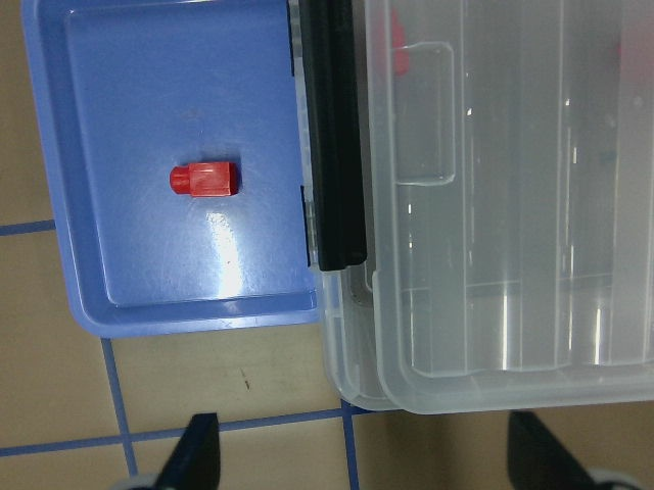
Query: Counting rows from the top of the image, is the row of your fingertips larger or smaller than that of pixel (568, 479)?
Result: The row number is smaller for the fingertips.
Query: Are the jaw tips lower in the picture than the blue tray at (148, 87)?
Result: Yes.
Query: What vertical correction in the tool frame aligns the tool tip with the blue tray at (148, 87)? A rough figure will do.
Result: Moving 0.18 m up aligns it.
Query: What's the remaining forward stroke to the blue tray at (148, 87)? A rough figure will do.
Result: Roughly 0.30 m ahead of the tips.
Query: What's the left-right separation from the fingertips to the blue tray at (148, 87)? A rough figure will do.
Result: Approximately 0.18 m to the left.
